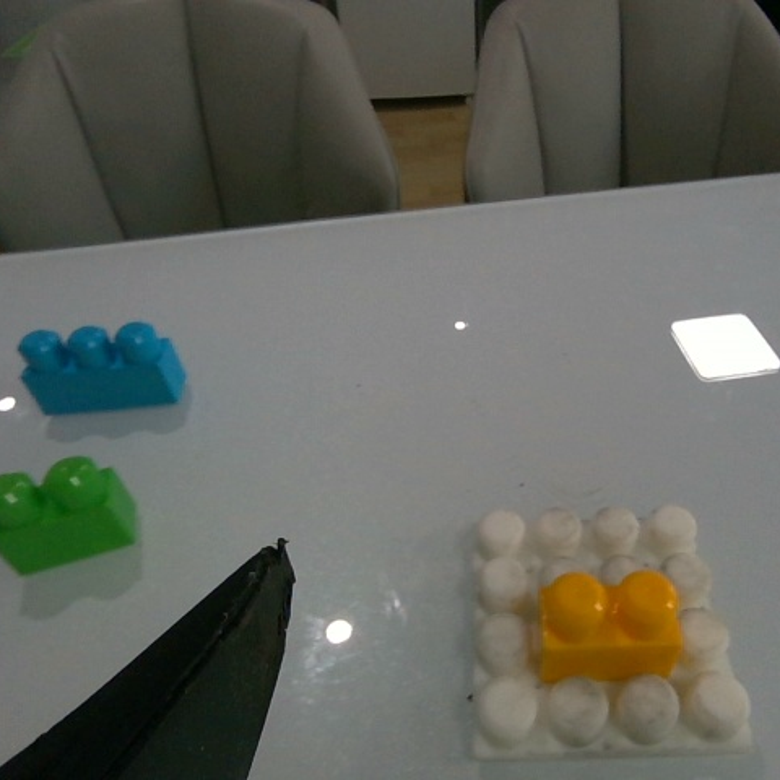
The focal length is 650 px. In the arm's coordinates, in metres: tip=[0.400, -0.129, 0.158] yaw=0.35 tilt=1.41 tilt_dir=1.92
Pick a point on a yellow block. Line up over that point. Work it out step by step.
Yellow block: at (610, 626)
Going straight down, the gripper lands: below the picture
Offset right in the picture ≈ 0.055 m
Offset up in the picture ≈ 0.096 m
Picture right, in the arm's axes = (cos(yaw), sin(yaw)) = (cos(0.35), sin(0.35)) = (0.939, 0.343)
Picture up, in the arm's axes = (-sin(yaw), cos(yaw)) = (-0.343, 0.939)
Move = offset right * picture right + offset up * picture up = 0.055 * (0.939, 0.343) + 0.096 * (-0.343, 0.939) = (0.019, 0.109) m
New position = tip + move = (0.400, -0.129) + (0.019, 0.109) = (0.419, -0.020) m
Length of the move = sqrt(0.019^2 + 0.109^2) = 0.111 m
Lined up to begin with (within 0.02 m)? 0.111 >= 0.02, so no
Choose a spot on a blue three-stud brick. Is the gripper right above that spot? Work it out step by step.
Blue three-stud brick: at (96, 369)
Going straight down, the gripper lands: below the picture
Offset right in the picture ≈ -0.268 m
Offset up in the picture ≈ 0.292 m
Picture right, in the arm's axes = (cos(yaw), sin(yaw)) = (cos(0.35), sin(0.35)) = (0.939, 0.343)
Picture up, in the arm's axes = (-sin(yaw), cos(yaw)) = (-0.343, 0.939)
Move = offset right * picture right + offset up * picture up = -0.268 * (0.939, 0.343) + 0.292 * (-0.343, 0.939) = (-0.352, 0.182) m
New position = tip + move = (0.400, -0.129) + (-0.352, 0.182) = (0.048, 0.053) m
Length of the move = sqrt((-0.352)^2 + 0.182^2) = 0.396 m
Lined up (within 0.02 m)? 0.396 >= 0.02, so no
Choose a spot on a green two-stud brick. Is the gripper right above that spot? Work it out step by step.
Green two-stud brick: at (57, 515)
Going straight down, the gripper lands: below the picture
Offset right in the picture ≈ -0.236 m
Offset up in the picture ≈ 0.168 m
Picture right, in the arm's axes = (cos(yaw), sin(yaw)) = (cos(0.35), sin(0.35)) = (0.939, 0.343)
Picture up, in the arm's axes = (-sin(yaw), cos(yaw)) = (-0.343, 0.939)
Move = offset right * picture right + offset up * picture up = -0.236 * (0.939, 0.343) + 0.168 * (-0.343, 0.939) = (-0.279, 0.077) m
New position = tip + move = (0.400, -0.129) + (-0.279, 0.077) = (0.121, -0.052) m
Length of the move = sqrt((-0.279)^2 + 0.077^2) = 0.289 m
Lined up (within 0.02 m)? 0.289 >= 0.02, so no
